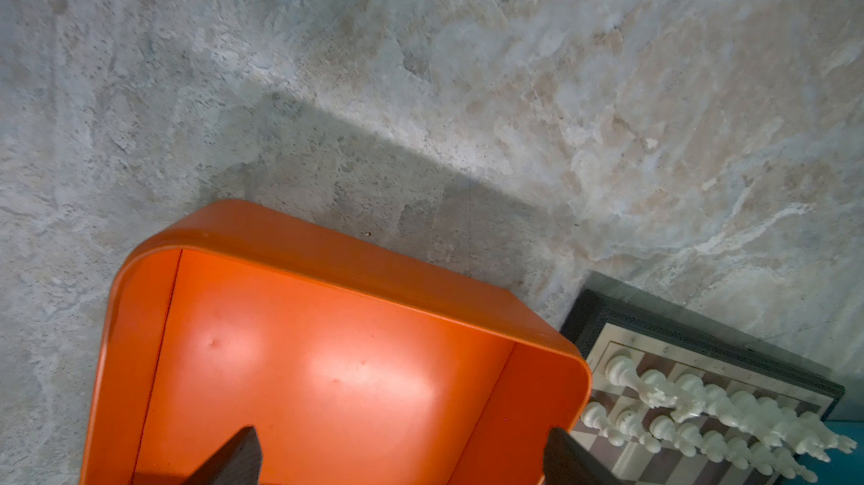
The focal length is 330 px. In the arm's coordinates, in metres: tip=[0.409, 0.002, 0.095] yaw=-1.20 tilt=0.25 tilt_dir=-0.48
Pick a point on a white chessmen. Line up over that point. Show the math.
White chessmen: at (697, 410)
Going straight down, the gripper lands at: (367, 310)
Gap right in the picture ≈ 0.184 m
Gap up in the picture ≈ -0.059 m
Picture right, in the arm's axes = (cos(yaw), sin(yaw)) = (cos(-1.20), sin(-1.20)) = (0.362, -0.932)
Picture up, in the arm's axes = (-sin(yaw), cos(yaw)) = (0.932, 0.362)
Move = gap right × picture right + gap up × picture up = 0.184 × (0.362, -0.932) + (-0.059) × (0.932, 0.362) = (0.012, -0.193) m
New position = tip + move = (0.409, 0.002) + (0.012, -0.193) = (0.421, -0.191) m
Length of the move = √(0.012² + (-0.193)²) = 0.193 m
Already lined up (within 0.02 m)? 0.193 ≥ 0.02, so no
